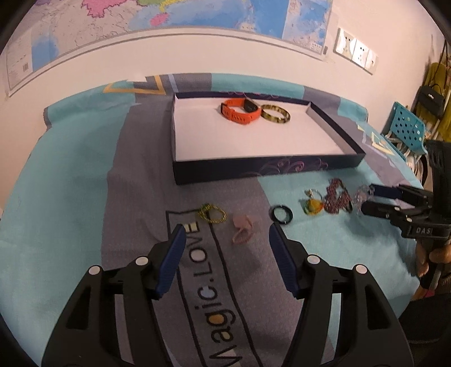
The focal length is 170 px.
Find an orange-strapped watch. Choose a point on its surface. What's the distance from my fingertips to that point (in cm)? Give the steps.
Where the fingertips would meet: at (226, 227), depth ≈ 13.1 cm
Orange-strapped watch: at (252, 110), depth ≈ 28.1 cm
Forward = object depth - fingertip depth = 28.1 - 13.1 = 15.0 cm
Right of the fingertips ≈ 4.5 cm
Down from the fingertips ≈ -15.9 cm
Straight-line distance = sqrt(forward^2 + right^2 + down^2) = sqrt(15.0^2 + 4.5^2 + (-15.9)^2) = 22.3 cm
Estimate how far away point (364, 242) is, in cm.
14.8
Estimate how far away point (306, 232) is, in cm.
15.4
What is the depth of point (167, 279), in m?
0.071
